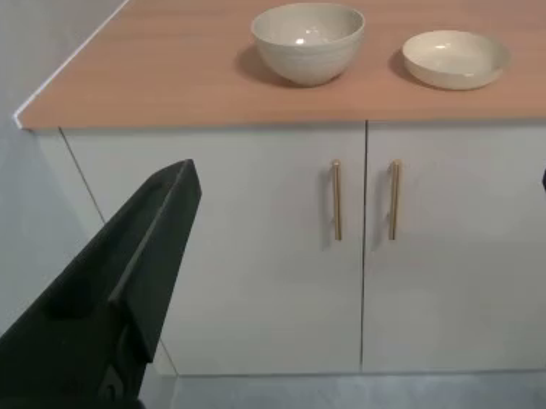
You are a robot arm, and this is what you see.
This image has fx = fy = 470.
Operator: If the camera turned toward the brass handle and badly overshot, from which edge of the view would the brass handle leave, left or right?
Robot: left
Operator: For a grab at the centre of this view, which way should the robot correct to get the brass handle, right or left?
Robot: right
